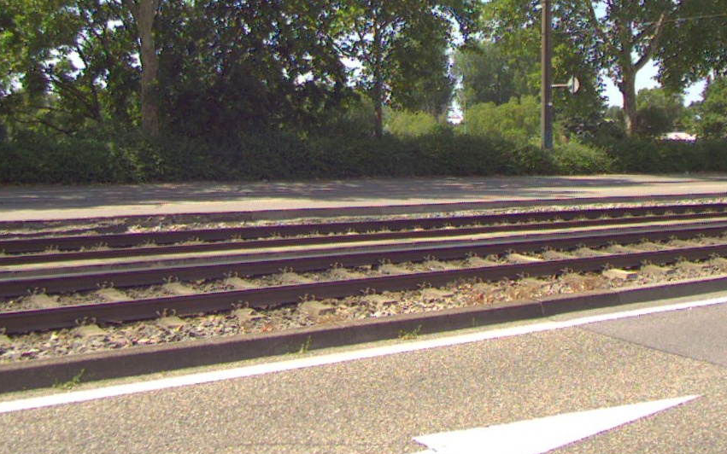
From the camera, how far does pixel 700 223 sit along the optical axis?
1359cm

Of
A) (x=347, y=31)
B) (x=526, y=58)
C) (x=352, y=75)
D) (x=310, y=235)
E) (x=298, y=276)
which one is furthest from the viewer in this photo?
(x=526, y=58)

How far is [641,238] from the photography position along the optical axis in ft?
41.0

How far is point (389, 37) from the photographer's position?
1179 inches

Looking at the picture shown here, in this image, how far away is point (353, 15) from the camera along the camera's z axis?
108 feet

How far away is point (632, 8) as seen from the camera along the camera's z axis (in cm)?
3874

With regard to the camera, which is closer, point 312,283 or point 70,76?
point 312,283

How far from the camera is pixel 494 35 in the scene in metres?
43.0

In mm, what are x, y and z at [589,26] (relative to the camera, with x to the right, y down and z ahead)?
(10235, -8801, 38692)

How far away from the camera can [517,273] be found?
8994 mm

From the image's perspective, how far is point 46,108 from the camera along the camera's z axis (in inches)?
1333

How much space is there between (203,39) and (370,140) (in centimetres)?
688

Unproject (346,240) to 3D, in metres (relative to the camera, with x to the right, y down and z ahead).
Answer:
(-0.23, 0.15, 10.44)

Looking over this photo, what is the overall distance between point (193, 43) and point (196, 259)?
60.9 feet

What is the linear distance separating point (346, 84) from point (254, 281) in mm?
27753

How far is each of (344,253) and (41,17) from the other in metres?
21.4

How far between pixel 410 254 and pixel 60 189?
40.7ft

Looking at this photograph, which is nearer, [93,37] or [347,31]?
[347,31]

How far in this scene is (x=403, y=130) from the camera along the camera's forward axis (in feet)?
105

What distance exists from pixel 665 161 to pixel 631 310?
35.3m

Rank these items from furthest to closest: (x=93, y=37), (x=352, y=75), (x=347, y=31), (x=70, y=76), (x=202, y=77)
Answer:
(x=93, y=37) > (x=70, y=76) > (x=352, y=75) > (x=347, y=31) > (x=202, y=77)

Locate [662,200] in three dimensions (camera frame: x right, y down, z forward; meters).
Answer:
(6.15, -0.58, 18.11)
